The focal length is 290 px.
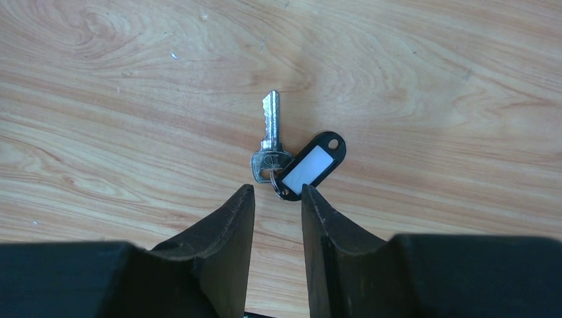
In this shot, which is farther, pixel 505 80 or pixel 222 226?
pixel 505 80

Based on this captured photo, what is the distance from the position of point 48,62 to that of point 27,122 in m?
0.038

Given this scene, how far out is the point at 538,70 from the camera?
14.7 cm

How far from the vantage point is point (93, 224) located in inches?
7.07

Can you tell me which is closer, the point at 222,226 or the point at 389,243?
the point at 389,243

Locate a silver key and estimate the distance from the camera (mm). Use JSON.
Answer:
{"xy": [270, 140], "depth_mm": 159}

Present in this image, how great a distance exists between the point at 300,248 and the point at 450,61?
0.138 metres

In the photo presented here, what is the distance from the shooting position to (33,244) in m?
0.035

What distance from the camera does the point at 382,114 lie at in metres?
0.155

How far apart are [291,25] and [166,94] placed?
2.96 inches

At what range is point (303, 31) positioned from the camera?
0.142m

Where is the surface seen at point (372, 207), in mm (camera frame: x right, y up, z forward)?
(58, -31, 174)

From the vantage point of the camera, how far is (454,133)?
159mm

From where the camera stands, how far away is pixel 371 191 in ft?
0.560

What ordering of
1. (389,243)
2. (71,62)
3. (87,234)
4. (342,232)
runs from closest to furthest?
(389,243) → (342,232) → (71,62) → (87,234)

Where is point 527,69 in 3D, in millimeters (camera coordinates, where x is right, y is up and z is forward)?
(130, 46, 147)

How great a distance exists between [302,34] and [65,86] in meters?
0.129

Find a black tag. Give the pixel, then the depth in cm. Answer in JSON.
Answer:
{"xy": [311, 165], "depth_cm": 15.8}

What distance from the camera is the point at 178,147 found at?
6.39 inches
